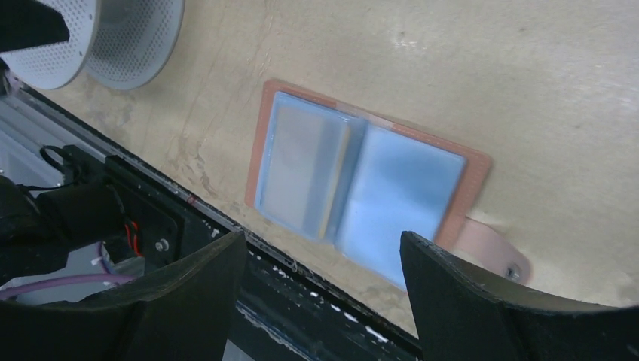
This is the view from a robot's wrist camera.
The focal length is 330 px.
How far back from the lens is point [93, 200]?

12.7 in.

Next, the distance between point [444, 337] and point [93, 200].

13.9 in.

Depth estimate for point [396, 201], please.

8.1 in.

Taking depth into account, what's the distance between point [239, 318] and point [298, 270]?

3.6 in.

